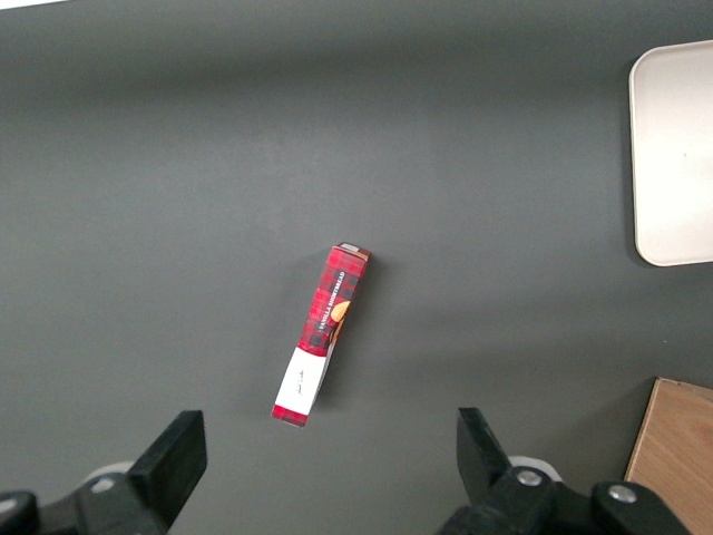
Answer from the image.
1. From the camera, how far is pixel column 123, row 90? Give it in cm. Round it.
The camera is 54 centimeters from pixel column 123, row 90.
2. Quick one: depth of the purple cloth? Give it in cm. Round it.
This image doesn't seem to have a purple cloth in it.
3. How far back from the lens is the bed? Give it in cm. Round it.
I can't tell, because I don't see any bed.
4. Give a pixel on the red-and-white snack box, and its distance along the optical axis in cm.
column 323, row 333, 48 centimeters
